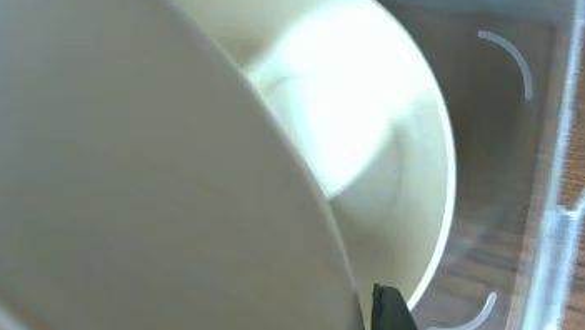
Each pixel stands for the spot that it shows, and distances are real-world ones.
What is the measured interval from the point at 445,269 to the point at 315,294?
0.657ft

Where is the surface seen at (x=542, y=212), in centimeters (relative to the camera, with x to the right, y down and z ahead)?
(11.3, 2.1, 23.6)

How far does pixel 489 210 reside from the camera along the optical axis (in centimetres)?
24.7

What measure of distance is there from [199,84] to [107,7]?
1.5 cm

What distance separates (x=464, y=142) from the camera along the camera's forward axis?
0.250 meters

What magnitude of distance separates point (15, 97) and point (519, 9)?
22.9cm

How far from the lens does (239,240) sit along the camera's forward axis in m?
0.067

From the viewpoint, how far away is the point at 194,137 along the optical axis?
6.9 cm

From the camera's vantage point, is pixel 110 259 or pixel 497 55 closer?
pixel 110 259

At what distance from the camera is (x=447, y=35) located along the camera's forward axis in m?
0.250

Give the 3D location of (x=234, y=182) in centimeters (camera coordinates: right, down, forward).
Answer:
(-0.7, 0.2, 7.0)

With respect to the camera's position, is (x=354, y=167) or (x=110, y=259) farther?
(x=354, y=167)

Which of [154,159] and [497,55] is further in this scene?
[497,55]

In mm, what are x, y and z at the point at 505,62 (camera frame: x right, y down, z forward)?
(98, -47, 238)

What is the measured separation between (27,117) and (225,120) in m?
0.024

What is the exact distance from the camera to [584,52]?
0.223 m

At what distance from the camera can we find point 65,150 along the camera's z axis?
5.9 cm

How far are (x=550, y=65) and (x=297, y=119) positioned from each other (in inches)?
4.89

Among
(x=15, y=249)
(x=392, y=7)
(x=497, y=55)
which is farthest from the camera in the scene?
(x=392, y=7)

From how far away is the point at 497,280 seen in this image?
0.247 metres

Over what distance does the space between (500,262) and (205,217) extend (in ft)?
0.698

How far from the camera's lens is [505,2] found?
9.31 inches

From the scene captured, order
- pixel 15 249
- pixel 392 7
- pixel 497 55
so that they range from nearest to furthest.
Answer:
pixel 15 249 < pixel 497 55 < pixel 392 7
